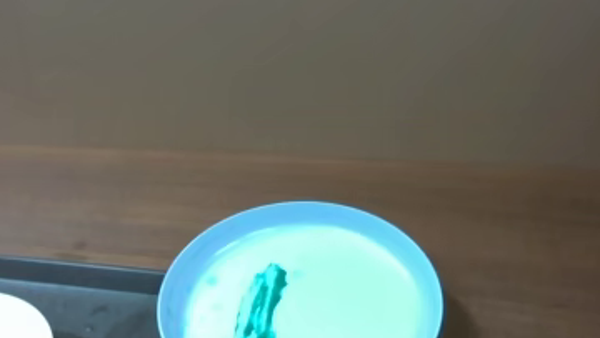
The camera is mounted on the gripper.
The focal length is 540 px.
Q: Compare the depth of the point at x=99, y=72 and the point at x=304, y=218. Which is farther?
A: The point at x=99, y=72.
Q: What's the range from the camera to the point at x=437, y=20?
A: 21.7 inches.
Q: What's the distance to the point at x=352, y=337 from the camera position?
A: 13.7 inches.
Q: Depth of the point at x=327, y=278 from the viewer?
A: 15.4 inches.
